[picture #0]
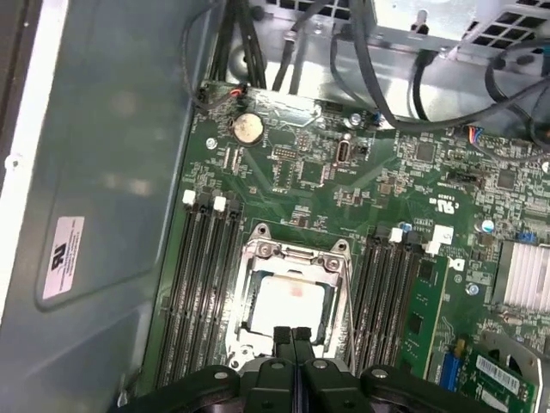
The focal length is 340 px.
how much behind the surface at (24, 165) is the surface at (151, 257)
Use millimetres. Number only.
130

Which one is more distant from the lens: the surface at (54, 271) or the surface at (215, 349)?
surface at (215, 349)

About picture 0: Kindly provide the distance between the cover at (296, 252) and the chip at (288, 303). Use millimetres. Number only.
34

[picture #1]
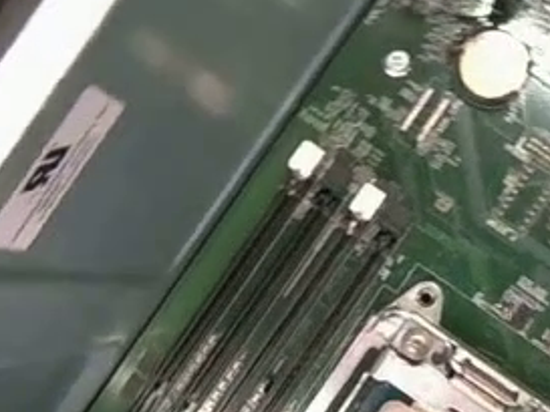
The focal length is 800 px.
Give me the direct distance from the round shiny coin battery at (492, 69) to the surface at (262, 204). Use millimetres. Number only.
77

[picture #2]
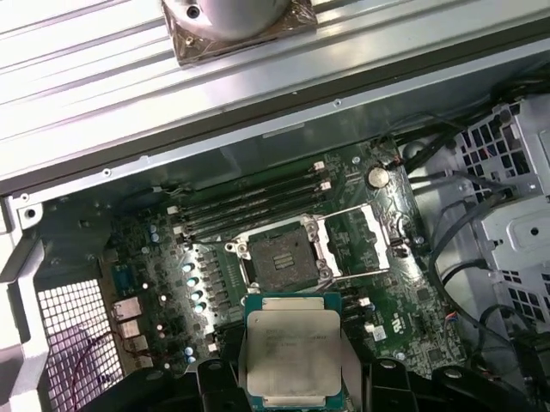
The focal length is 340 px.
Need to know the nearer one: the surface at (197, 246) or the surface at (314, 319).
surface at (314, 319)

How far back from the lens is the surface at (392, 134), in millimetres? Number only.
351

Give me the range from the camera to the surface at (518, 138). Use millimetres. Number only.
266

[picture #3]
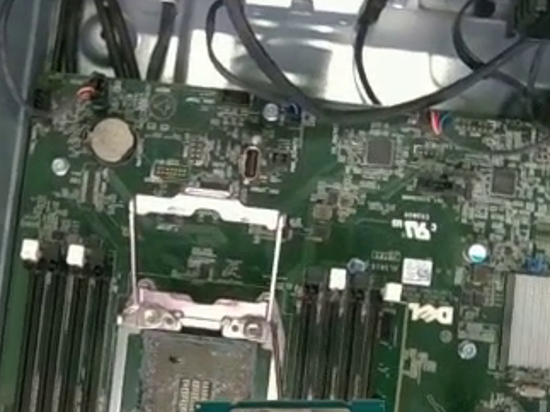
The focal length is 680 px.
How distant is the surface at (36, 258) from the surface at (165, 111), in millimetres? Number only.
88

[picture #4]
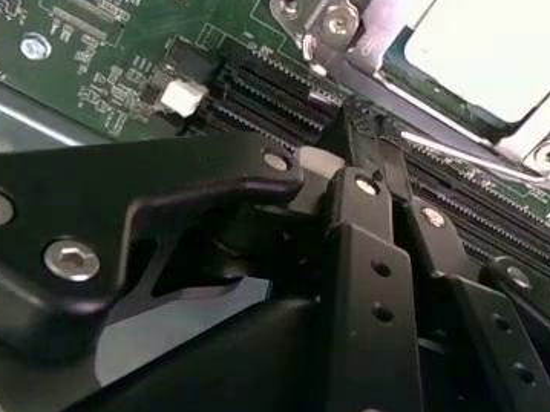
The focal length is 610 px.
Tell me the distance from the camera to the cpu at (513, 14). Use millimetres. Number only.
138

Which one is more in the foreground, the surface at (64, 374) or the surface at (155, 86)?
surface at (64, 374)

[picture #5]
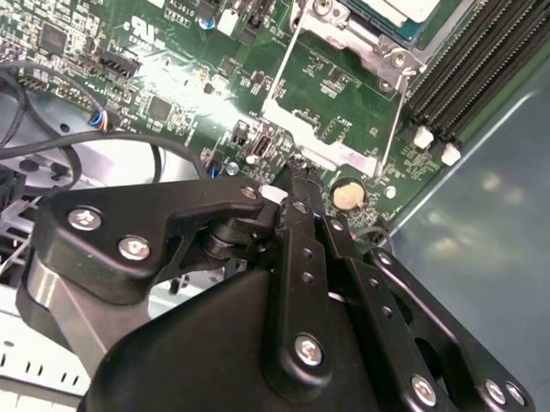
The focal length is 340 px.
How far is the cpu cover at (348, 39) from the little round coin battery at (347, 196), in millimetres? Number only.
90

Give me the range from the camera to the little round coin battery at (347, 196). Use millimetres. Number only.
213

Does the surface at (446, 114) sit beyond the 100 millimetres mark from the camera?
yes

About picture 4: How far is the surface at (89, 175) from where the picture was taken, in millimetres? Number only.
86

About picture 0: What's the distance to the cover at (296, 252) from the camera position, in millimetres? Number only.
228

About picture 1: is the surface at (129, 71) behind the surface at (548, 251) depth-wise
no

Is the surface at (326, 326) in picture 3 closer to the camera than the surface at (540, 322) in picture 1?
no

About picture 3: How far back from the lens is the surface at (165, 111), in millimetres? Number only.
315

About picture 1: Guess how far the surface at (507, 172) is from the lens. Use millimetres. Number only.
230

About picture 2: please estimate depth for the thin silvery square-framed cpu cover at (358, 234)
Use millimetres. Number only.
337

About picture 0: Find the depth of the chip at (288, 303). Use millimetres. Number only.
225

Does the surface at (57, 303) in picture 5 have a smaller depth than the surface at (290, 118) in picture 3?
yes

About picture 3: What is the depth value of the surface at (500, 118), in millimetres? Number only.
317

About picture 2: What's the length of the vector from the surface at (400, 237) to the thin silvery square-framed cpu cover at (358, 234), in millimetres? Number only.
42

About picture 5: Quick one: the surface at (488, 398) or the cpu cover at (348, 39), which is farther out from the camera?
cpu cover at (348, 39)

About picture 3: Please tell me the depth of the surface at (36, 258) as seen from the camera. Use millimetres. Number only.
289

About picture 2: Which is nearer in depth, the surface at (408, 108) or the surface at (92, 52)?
surface at (408, 108)

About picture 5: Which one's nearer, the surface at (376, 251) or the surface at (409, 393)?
surface at (409, 393)

